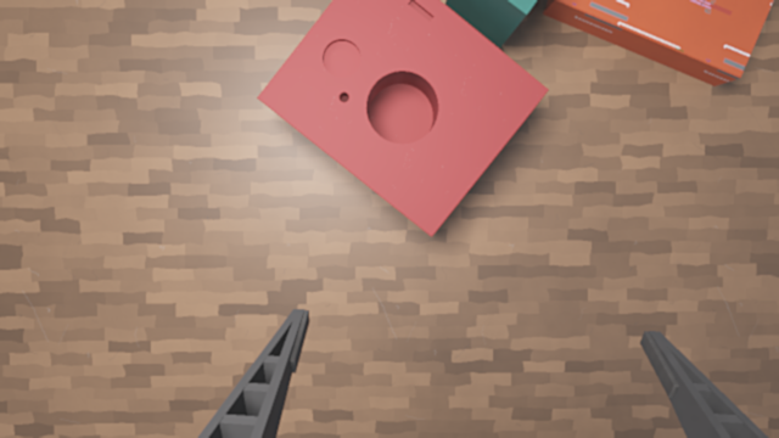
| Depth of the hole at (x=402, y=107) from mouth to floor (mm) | 39 |
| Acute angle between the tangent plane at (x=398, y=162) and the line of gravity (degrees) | 90 |
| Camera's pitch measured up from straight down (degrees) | 3 |
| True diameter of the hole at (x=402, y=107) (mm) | 48 |
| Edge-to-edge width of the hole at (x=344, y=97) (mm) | 7 |
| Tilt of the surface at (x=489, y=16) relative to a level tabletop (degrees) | 90 |
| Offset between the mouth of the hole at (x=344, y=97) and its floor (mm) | 13 |
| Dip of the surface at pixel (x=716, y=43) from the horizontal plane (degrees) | 0 |
